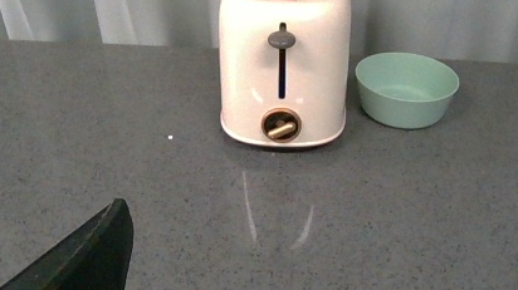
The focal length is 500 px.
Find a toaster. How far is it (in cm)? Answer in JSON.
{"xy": [284, 38], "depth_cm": 43.9}
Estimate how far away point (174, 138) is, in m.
0.556
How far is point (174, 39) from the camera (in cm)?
77.4
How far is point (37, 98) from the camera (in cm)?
63.2
